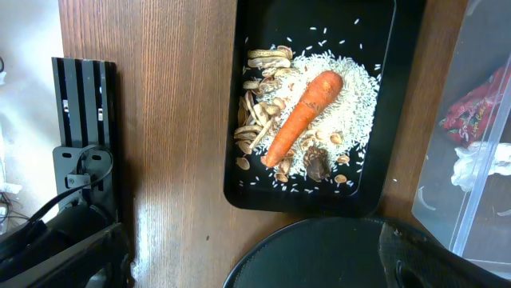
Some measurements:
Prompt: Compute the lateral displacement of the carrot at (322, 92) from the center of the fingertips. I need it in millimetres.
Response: Right by 74 millimetres.

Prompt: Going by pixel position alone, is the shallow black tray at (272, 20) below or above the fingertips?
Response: Above.

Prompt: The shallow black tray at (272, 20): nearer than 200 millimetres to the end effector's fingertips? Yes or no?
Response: No.

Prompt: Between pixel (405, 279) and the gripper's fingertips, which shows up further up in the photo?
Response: The gripper's fingertips.

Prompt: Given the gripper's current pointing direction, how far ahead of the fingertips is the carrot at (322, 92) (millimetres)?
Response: 217 millimetres.

